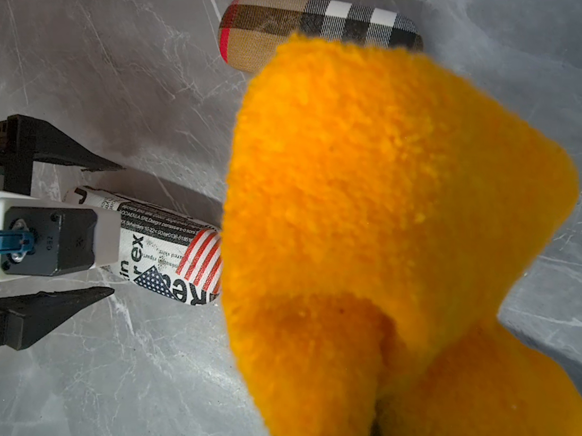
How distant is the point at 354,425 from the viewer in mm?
64

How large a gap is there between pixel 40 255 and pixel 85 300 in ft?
0.249

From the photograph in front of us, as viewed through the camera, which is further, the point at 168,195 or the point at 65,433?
the point at 65,433

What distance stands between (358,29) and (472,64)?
9.1 centimetres

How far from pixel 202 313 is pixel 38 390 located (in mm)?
194

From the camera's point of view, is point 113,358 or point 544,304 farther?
point 113,358

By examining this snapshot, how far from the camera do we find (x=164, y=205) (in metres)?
0.338

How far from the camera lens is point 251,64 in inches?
10.94

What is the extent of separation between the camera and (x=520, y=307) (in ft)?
0.788

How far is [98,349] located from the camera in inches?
14.28

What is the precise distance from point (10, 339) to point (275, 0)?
27.1 cm

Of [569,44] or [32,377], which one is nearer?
[569,44]

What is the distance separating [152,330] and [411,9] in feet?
1.107

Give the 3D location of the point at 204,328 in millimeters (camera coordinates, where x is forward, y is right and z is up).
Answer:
(325, -72, -88)

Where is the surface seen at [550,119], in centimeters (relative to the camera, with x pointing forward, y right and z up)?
(23.1, 18.5, 6.5)

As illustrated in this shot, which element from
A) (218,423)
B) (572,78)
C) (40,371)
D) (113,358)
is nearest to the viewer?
(572,78)

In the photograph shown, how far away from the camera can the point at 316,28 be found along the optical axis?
24.8 centimetres

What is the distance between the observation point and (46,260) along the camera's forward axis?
208 millimetres

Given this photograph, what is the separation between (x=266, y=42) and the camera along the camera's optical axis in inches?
10.41

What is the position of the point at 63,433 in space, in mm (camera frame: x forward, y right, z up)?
(377, -211, -188)

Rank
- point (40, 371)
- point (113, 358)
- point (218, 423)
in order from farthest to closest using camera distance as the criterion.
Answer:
point (40, 371) > point (113, 358) > point (218, 423)

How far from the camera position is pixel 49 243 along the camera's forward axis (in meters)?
0.208

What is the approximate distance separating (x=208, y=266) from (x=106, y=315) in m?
0.137
